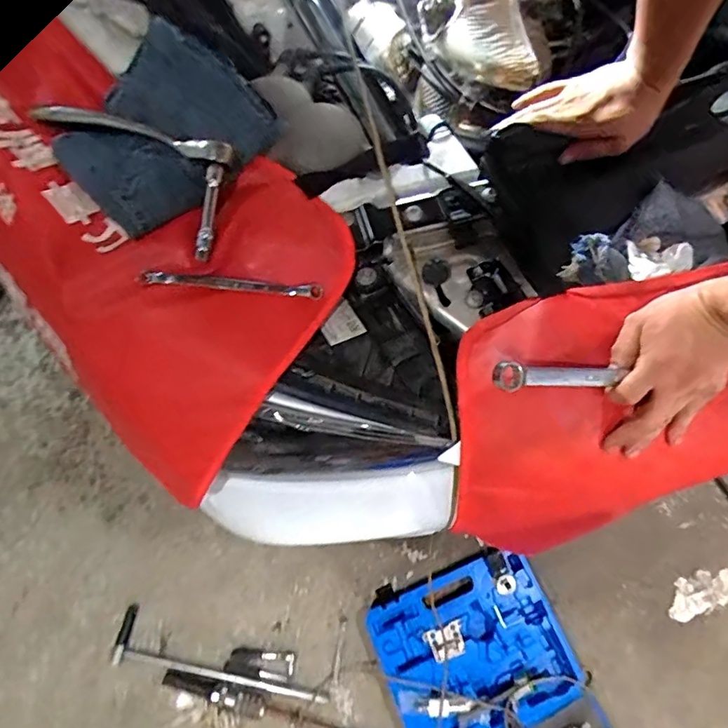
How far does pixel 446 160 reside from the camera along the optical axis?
1.866ft

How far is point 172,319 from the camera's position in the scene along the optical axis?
18.21 inches

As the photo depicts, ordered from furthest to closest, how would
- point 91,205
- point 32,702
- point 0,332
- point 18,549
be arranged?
point 0,332 > point 18,549 > point 32,702 > point 91,205

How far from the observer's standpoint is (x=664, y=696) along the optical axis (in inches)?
44.89

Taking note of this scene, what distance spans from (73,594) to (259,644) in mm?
479

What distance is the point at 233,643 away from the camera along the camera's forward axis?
114.5cm

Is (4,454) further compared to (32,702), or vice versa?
(4,454)

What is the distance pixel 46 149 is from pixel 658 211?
63.7 centimetres

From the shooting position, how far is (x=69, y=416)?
4.367ft

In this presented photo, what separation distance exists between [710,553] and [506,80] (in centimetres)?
126.8

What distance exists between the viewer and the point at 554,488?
1.669 feet

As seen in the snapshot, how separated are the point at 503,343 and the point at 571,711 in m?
1.029

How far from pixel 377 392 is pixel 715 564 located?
1.254 m

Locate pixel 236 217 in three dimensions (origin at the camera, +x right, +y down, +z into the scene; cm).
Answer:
(-12.5, -14.3, 48.6)

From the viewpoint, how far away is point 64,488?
126.7 cm

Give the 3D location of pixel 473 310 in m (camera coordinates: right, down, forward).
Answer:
(0.114, -0.056, 0.517)

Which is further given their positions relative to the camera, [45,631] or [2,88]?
[45,631]

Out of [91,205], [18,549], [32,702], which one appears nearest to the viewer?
[91,205]

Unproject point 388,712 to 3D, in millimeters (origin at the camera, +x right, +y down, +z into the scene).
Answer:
(55, 772, 1100)

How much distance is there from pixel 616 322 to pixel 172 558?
112.7cm

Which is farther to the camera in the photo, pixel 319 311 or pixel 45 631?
pixel 45 631

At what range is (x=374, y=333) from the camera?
53.5 cm

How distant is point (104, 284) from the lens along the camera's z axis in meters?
0.467
